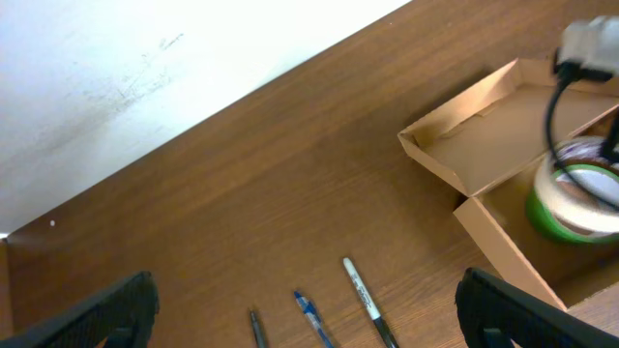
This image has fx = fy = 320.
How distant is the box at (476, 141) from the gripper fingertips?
I'd put it at 374 mm.
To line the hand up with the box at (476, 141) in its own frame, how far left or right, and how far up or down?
Go 209 mm right and 64 mm down.
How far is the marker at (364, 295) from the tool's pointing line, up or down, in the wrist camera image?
That's 261 mm down, gripper frame.
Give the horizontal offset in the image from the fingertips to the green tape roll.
273 mm right, more or less.
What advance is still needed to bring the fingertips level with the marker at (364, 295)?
238 mm ahead.
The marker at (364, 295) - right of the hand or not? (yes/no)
Yes.
